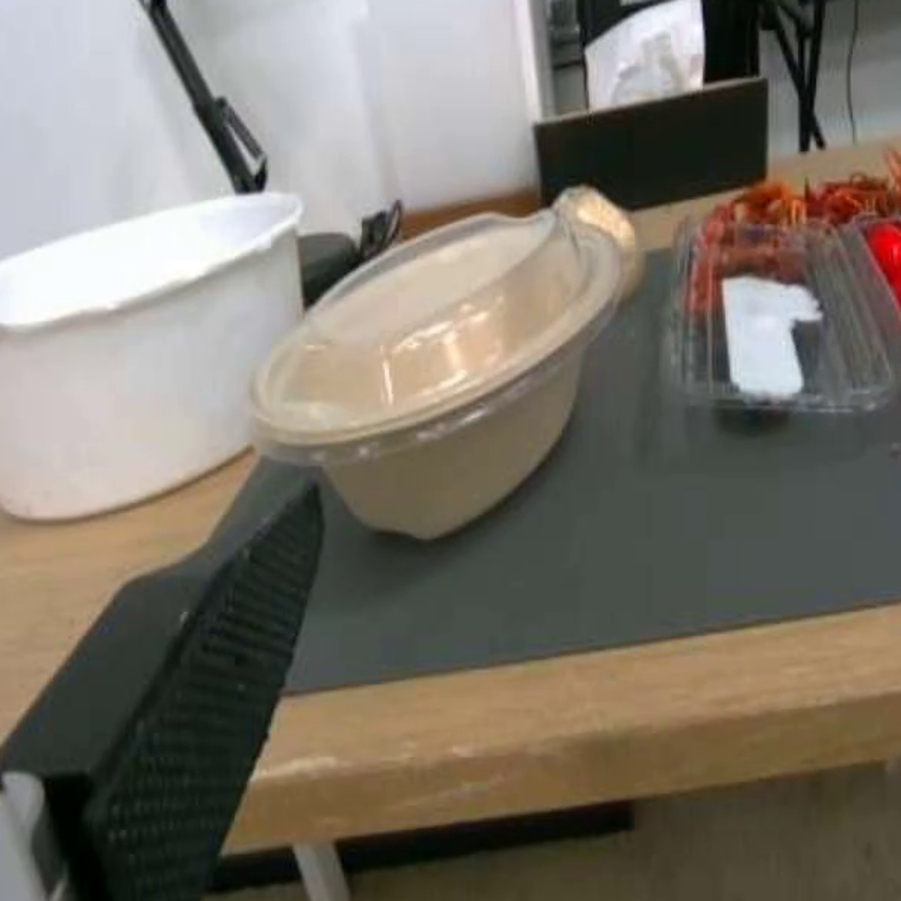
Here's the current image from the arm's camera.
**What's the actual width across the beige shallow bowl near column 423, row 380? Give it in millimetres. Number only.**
131

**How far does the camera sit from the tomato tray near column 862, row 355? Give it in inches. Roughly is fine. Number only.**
14

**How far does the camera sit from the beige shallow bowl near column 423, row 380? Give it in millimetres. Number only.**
284

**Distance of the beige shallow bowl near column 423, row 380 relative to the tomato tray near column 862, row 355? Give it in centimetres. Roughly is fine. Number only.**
20

